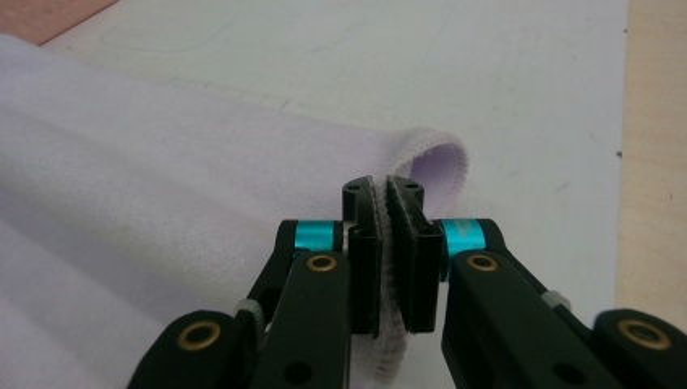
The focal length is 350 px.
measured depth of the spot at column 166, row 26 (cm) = 36.4
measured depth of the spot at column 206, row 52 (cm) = 31.2
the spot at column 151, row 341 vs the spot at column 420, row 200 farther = spot at column 151, row 341
